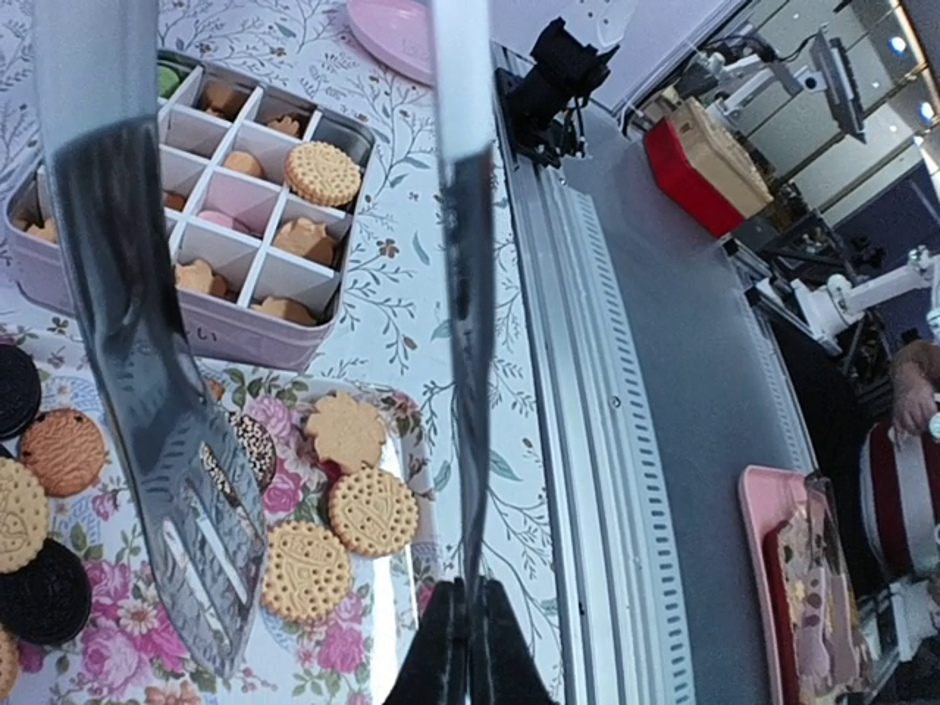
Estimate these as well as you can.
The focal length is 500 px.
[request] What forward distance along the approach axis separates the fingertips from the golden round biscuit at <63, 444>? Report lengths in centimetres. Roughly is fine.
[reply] Estimated 7 centimetres.
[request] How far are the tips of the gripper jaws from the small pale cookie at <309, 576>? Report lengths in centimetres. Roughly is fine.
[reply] It's 14 centimetres.
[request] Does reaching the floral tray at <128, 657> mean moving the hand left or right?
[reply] My answer: left.
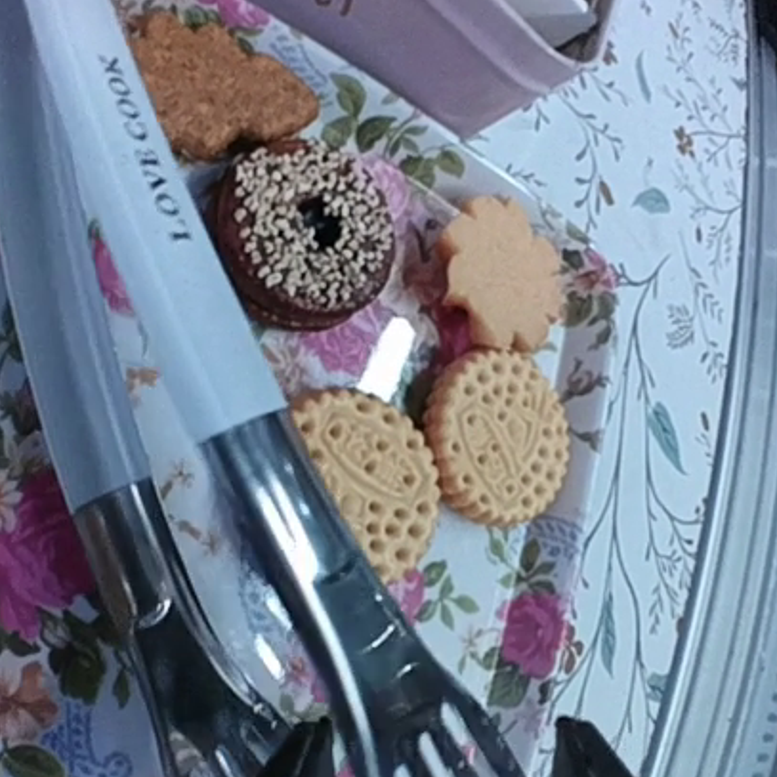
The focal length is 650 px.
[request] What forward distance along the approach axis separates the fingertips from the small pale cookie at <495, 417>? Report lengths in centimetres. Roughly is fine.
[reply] Estimated 9 centimetres.
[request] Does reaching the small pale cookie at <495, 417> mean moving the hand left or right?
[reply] My answer: right.
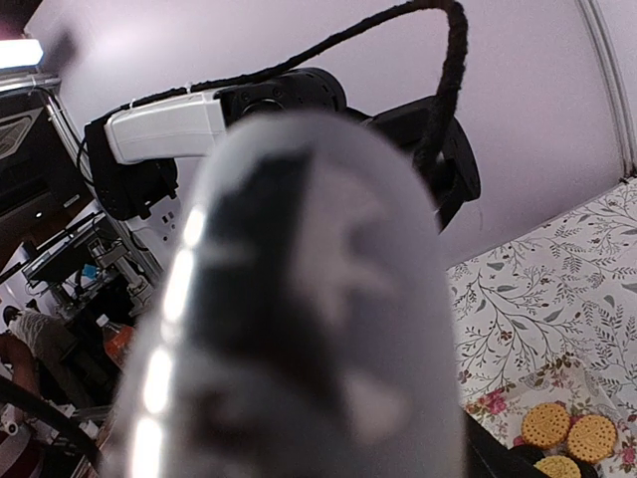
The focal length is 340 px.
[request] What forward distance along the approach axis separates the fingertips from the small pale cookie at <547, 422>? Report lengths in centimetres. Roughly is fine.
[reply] Estimated 7 centimetres.
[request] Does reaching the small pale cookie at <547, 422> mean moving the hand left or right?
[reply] My answer: right.
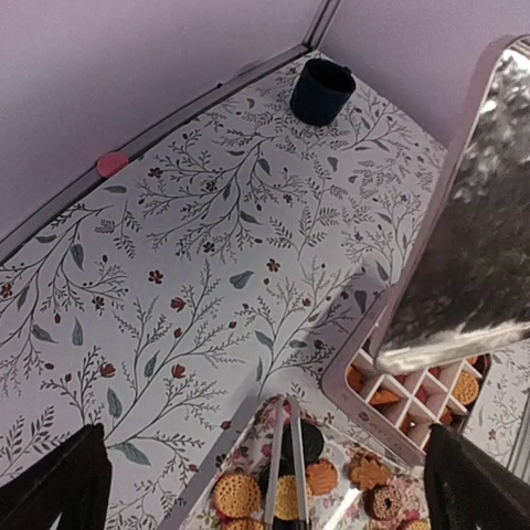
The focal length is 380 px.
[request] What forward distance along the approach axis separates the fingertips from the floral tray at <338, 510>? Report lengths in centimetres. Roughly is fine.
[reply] Estimated 13 centimetres.
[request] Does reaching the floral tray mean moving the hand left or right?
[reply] My answer: right.
